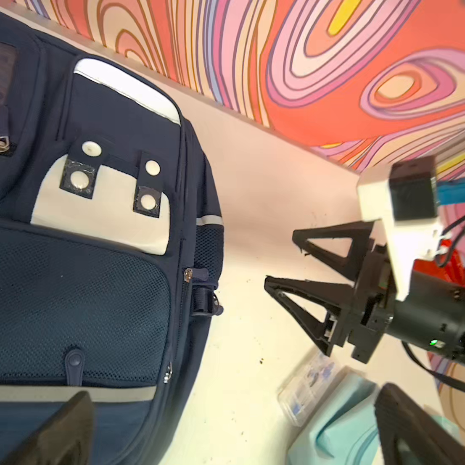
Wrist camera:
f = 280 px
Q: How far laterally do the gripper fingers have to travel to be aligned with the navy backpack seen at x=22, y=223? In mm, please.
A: Probably 146 millimeters to the left.
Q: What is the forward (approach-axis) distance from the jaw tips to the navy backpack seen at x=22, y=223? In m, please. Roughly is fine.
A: Estimated 0.13 meters.
